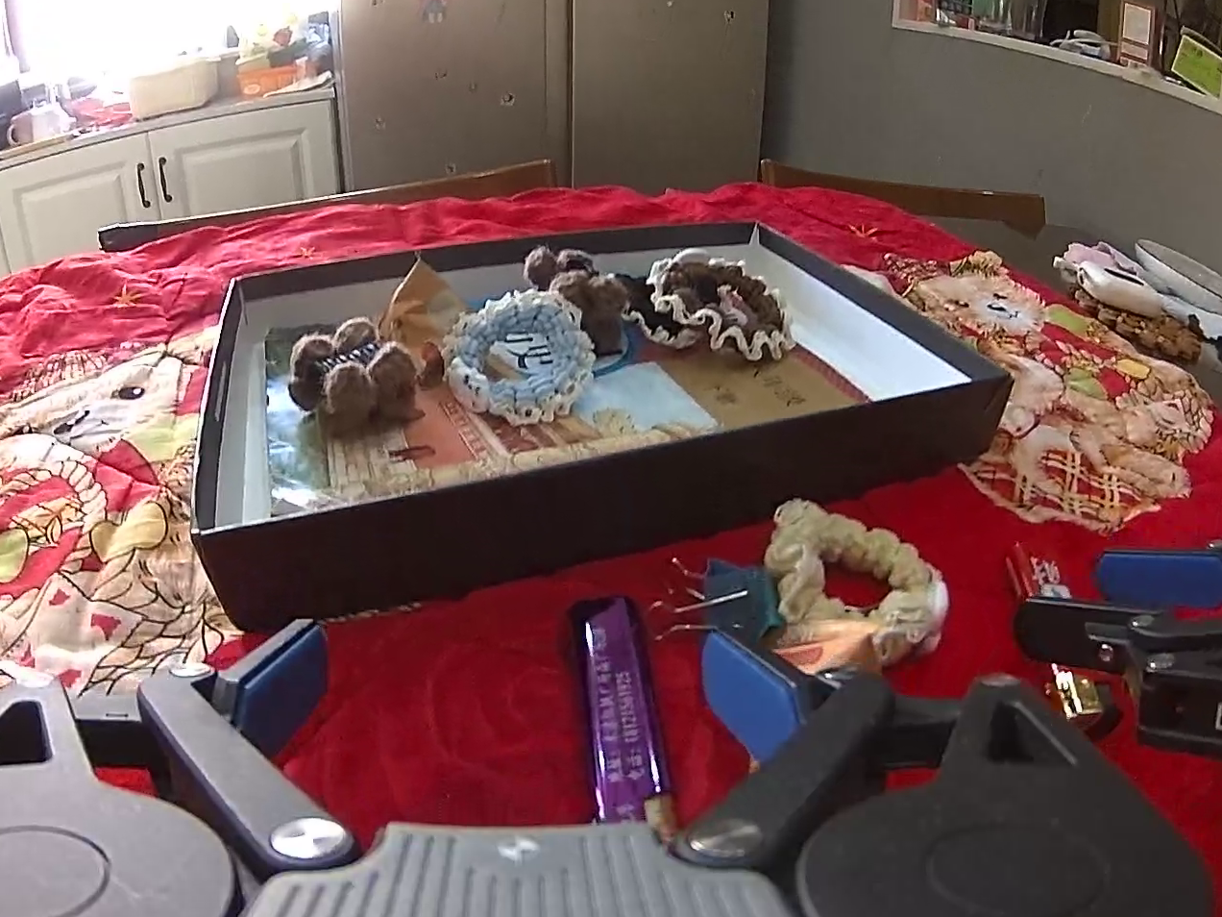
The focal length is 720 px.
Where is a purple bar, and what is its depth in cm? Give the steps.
Position in the image: (620, 696)
Opposite edges: (587, 714), (654, 704)
Size in pixels = √((654 − 587)² + (714 − 704)²) = 68 px
Real size ≈ 1.8 cm
Distance = focal length × real size ÷ size in pixels = 720 × 1.8 ÷ 68 = 19.1 cm
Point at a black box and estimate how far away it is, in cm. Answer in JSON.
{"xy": [548, 523], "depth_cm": 21.4}
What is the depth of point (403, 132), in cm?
126.1
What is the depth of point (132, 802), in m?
0.060
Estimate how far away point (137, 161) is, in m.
1.422
